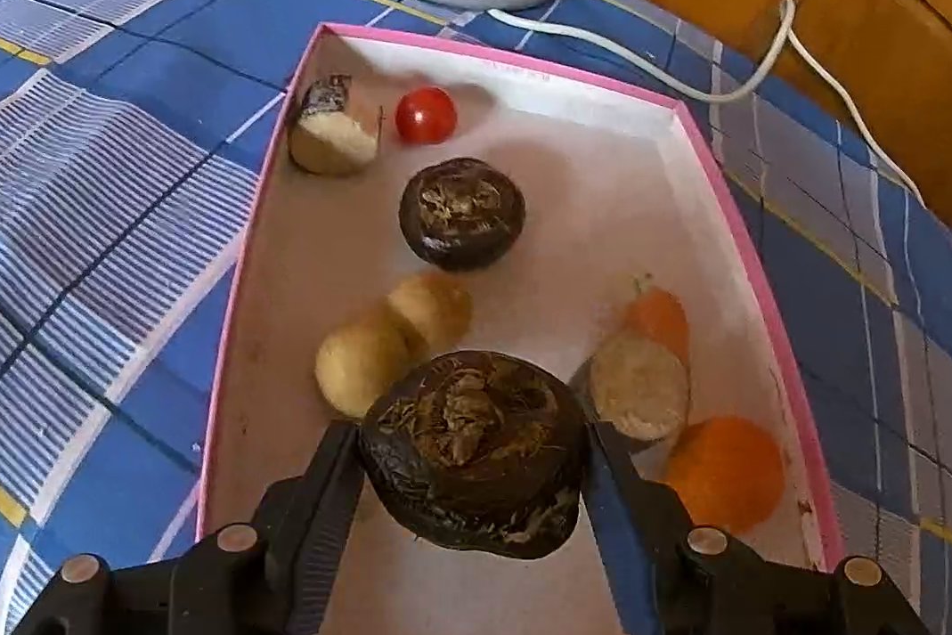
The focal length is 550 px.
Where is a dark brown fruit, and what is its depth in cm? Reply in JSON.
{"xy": [476, 449], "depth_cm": 9.5}
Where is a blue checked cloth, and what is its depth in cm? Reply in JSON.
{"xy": [11, 172], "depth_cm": 16.3}
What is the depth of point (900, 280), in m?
0.31
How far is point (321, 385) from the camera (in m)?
0.14
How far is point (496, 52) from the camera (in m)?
0.24
